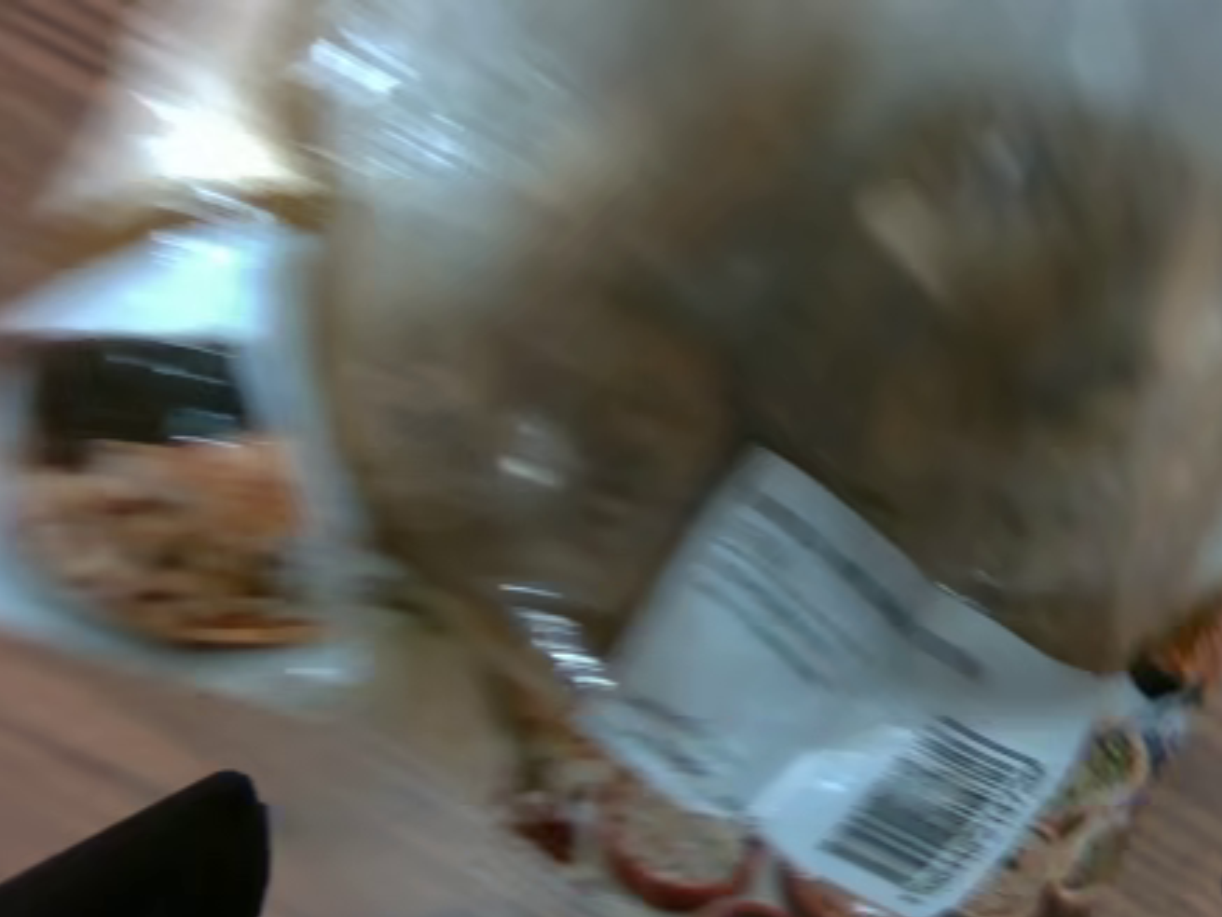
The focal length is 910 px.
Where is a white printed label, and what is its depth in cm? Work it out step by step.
Pixel: (834, 711)
Opposite edges: (660, 585), (1028, 823)
Size in pixels = √((1028 − 660)² + (823 − 585)²) = 438 px
Physical size ≈ 4.8 cm
Depth = focal length × physical size / size in pixels = 910 × 4.8 / 438 = 10.0 cm
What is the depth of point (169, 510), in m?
0.105
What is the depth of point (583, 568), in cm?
10.2
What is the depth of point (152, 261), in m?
0.103
